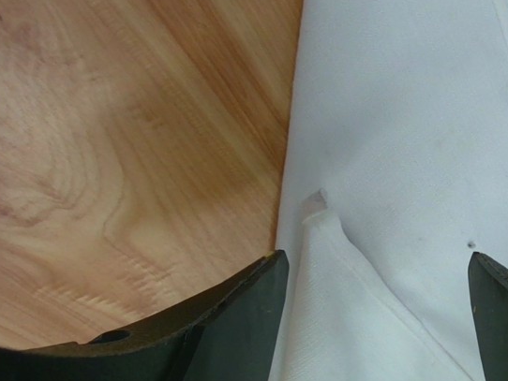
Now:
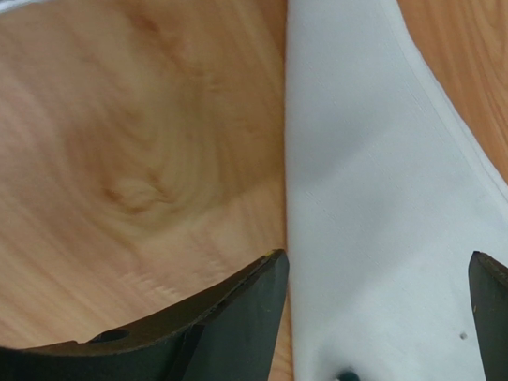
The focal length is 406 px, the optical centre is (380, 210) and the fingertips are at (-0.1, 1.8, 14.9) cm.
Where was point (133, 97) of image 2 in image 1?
out of view
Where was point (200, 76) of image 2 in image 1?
[70, 65]
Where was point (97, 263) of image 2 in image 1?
[1, 281]
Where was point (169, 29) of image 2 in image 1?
[16, 15]
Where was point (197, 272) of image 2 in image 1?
[122, 278]
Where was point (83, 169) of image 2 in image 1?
out of view
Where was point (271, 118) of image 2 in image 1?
[168, 101]
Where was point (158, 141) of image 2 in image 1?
[39, 145]
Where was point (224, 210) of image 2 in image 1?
[138, 209]
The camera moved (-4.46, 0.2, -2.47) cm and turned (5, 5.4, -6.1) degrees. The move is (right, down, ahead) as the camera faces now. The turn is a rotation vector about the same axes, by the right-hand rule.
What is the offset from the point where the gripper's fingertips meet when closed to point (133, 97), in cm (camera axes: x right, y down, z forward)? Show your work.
Same point in image 1: out of view, so can't triangulate
Depth by eye ≈ 14.8 cm
Right of the camera = (x − centre x) × depth / focal length = (133 − 380) × 14.8 / 406 = -9.0 cm
Down from the camera = (y − centre y) × depth / focal length = (97 − 210) × 14.8 / 406 = -4.1 cm
Offset = (right, down, depth) − fingertips = (-9.0, -4.1, 14.8) − (-0.1, 1.8, 14.9) = (-8.9, -5.9, -0.1) cm
Is that point where the fingertips would close? no
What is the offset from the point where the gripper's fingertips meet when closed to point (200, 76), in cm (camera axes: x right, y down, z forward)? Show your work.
Same point in image 1: (70, 65)
Lens distortion: small
With the camera's turn undone = (70, 65) rotated by (-5, -5.4, 6.1) degrees = (33, 59)
Parallax in x = 33 − 200 = -167 px
Pixels from centre = 33 − 380 = -347 px
Depth = (focal length × move right − pixels from centre × move ahead) / parallax = (406 × (-4.46) − (-347) × (-2.47)) / (-167) = (-1810.76 − 857.09) / (-167) = -2667.85 / (-167) = 16.0 cm
Right of the camera ≈ -7.2 cm
Down from the camera ≈ -5.4 cm
Offset = (right, down, depth) − fingertips = (-7.2, -5.4, 16.0) − (-0.1, 1.8, 14.9) = (-7.1, -7.2, 1.1) cm
Is that point where the fingertips would close? no
